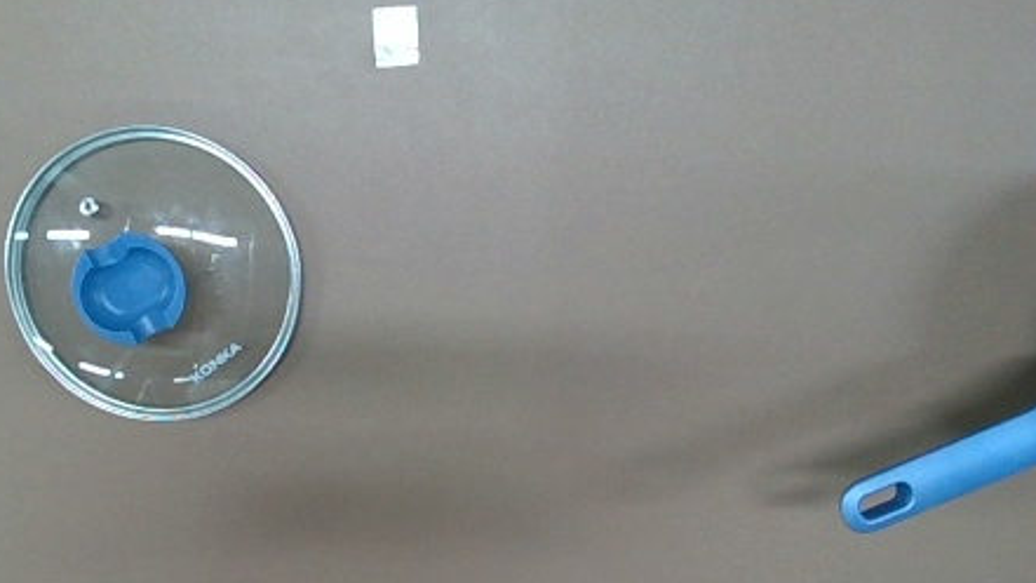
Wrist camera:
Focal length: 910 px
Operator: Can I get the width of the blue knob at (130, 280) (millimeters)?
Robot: My estimate is 58 mm.
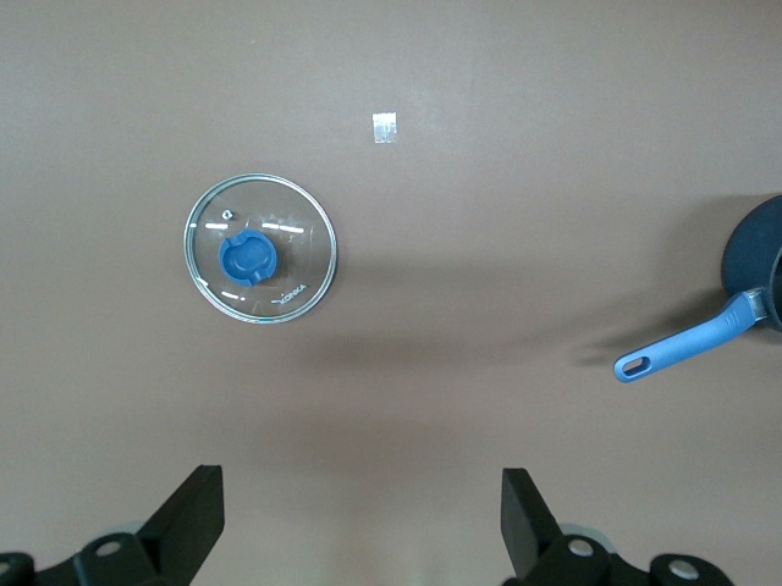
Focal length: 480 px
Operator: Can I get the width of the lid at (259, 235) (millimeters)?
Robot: My estimate is 172 mm.
